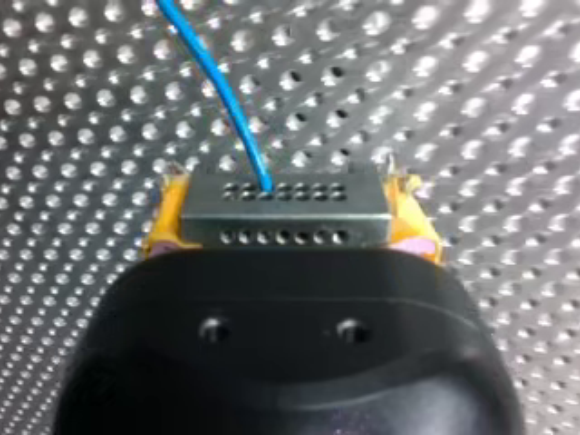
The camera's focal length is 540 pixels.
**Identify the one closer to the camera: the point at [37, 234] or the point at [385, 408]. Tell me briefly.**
Should be the point at [385, 408].

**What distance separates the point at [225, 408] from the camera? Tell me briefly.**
Estimated at 6.5cm.

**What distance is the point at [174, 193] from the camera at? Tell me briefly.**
Roughly 12.5cm from the viewpoint.

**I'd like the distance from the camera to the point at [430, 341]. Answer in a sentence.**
I'd estimate 7.3cm.

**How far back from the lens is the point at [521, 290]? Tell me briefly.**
Around 28.7cm.

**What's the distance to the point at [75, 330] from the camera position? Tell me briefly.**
Close to 39.3cm.

